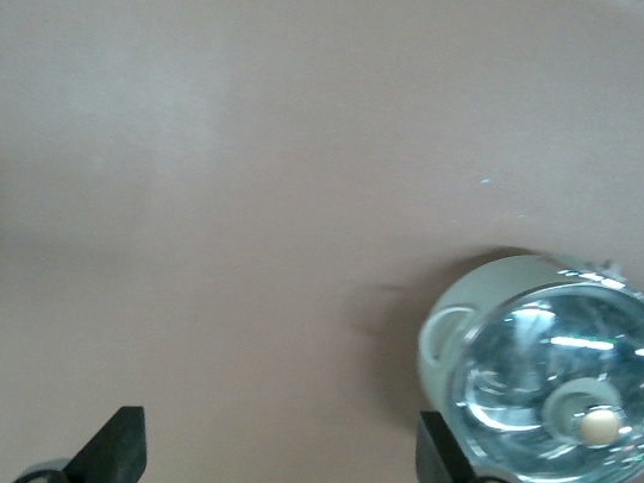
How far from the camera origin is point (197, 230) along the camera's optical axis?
1.867ft

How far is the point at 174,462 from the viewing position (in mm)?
621

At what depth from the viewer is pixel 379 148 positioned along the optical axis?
0.555 meters

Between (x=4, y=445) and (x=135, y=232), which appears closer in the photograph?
(x=135, y=232)

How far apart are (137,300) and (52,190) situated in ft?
0.556

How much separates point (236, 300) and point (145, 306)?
0.118 metres

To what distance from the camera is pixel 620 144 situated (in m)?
0.555

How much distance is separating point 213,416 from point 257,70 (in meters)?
0.447

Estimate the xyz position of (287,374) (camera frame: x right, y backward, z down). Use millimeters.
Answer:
(-46, -600, 175)

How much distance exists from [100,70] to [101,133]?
0.072 meters

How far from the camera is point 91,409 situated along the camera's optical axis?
1.995 ft

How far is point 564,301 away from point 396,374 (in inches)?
8.72

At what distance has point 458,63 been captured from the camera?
54.0cm

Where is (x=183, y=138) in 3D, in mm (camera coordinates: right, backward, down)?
(-166, -552, -123)

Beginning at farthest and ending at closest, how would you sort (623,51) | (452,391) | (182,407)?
(182,407) → (623,51) → (452,391)

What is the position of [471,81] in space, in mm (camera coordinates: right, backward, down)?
(173, -543, -184)

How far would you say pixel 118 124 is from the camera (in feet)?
1.803

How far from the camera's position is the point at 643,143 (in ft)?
1.820

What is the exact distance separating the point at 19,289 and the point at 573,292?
0.652 metres

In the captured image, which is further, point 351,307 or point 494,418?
point 351,307

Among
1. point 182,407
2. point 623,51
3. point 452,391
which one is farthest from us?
point 182,407

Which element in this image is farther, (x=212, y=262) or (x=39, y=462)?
(x=39, y=462)

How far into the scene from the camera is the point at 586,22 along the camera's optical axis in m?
0.533
